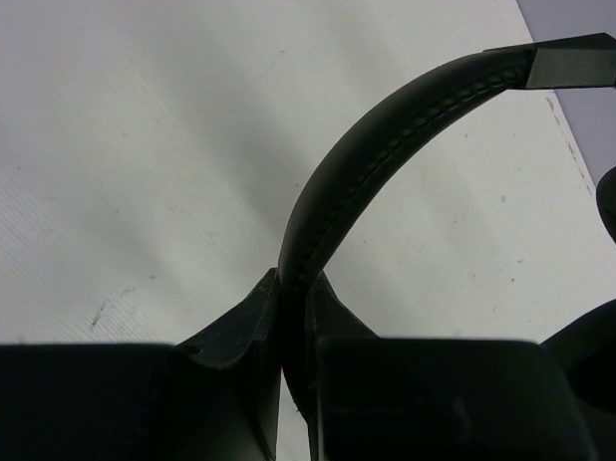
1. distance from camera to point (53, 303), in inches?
approx. 11.9 inches
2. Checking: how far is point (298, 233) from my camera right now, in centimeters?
approx. 11.4 centimeters
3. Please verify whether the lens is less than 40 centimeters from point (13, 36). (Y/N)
Y
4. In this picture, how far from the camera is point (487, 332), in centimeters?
approx. 48.9 centimeters
